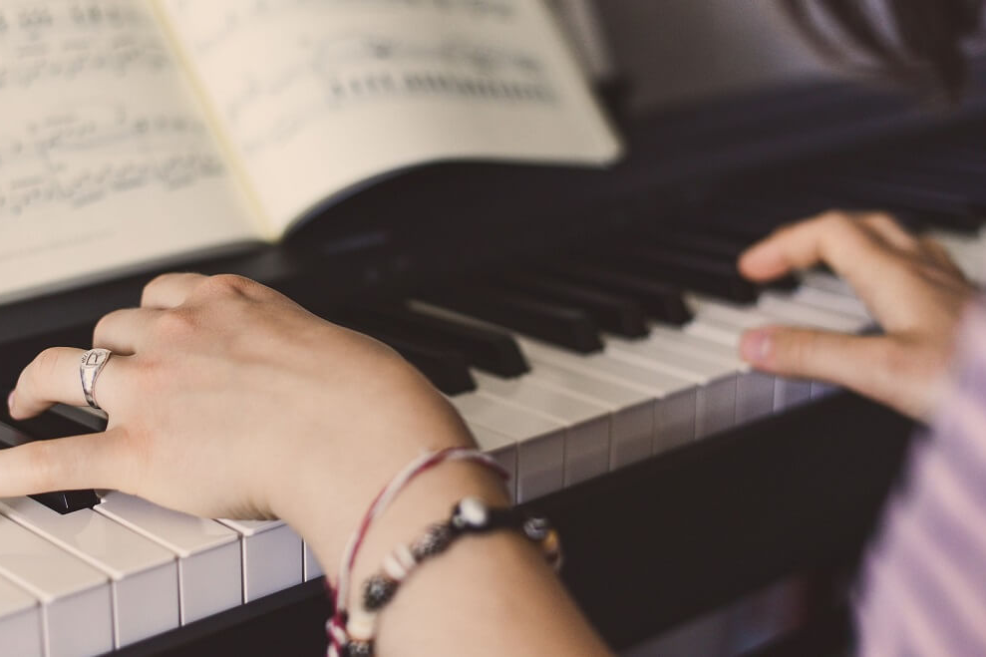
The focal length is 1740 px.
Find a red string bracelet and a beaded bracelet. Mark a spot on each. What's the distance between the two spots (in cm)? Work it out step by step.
Red string bracelet: pixel (375, 511), depth ~ 48.2 cm
Beaded bracelet: pixel (425, 550), depth ~ 47.2 cm
Difference in the image plane ~ 1.7 cm
Depth difference = 48.2 - 47.2 = 1.0 cm
Straight-line distance = sqrt(difference in the image plane**2 + depth difference**2) = sqrt(1.7**2 + 1.0**2) = 2.0 cm
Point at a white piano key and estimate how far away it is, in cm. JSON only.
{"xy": [112, 556], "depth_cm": 49.7}
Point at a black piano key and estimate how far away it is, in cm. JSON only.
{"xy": [524, 315], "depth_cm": 67.4}
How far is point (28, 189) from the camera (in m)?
0.618
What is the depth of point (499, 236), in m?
0.719
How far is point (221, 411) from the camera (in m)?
0.501
